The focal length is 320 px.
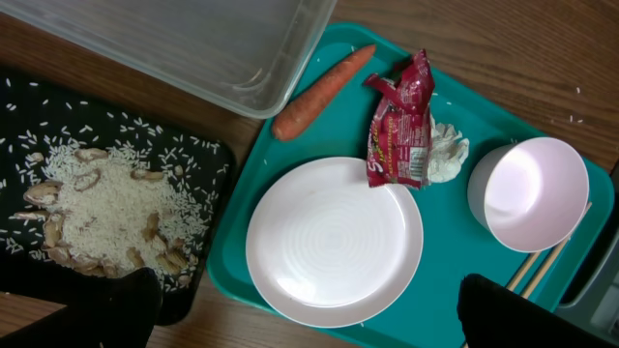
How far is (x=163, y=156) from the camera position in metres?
0.306

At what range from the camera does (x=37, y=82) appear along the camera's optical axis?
0.282 metres

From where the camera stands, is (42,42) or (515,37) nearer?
(42,42)

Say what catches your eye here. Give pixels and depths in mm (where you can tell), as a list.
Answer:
- clear tub (193, 48)
- carrot (319, 92): 294 mm
- teal tray (436, 280): 373 mm
- chopsticks (551, 261): 383 mm
- black tray (28, 106): 284 mm

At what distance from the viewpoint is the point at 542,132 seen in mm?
348

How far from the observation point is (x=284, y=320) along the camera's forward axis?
0.354 meters

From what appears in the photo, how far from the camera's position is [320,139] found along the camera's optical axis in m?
0.327

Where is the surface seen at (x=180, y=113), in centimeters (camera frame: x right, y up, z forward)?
(-12.7, 6.0, 30.7)

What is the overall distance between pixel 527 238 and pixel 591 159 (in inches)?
5.44

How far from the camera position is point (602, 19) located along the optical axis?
0.353 metres

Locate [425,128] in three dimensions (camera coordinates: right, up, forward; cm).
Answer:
(11.2, 4.6, 30.5)

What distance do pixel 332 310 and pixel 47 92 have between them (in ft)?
1.160

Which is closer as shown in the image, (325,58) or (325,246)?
(325,58)

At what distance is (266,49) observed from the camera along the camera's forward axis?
307mm

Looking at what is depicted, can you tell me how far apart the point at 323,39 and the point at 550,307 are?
1.370 feet

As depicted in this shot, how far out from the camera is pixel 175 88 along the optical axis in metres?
0.303

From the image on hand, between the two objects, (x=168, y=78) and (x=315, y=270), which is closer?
(x=168, y=78)

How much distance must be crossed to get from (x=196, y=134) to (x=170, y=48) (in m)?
0.084
